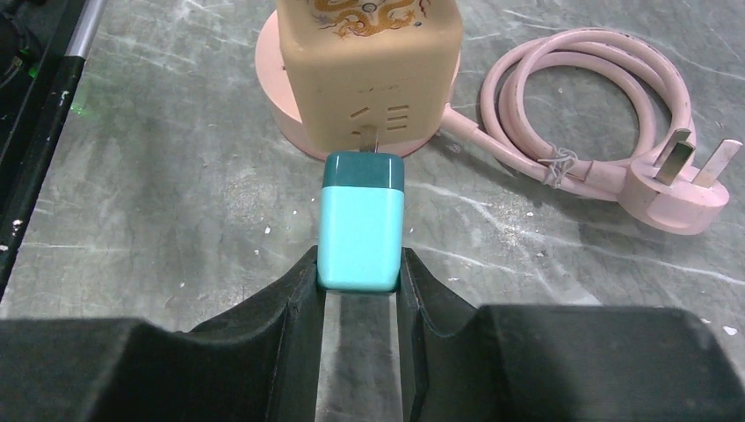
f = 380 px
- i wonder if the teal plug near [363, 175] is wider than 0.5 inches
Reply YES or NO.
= YES.
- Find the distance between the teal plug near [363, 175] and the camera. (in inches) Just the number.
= 4.8
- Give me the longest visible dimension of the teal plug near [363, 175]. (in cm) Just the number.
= 4.4
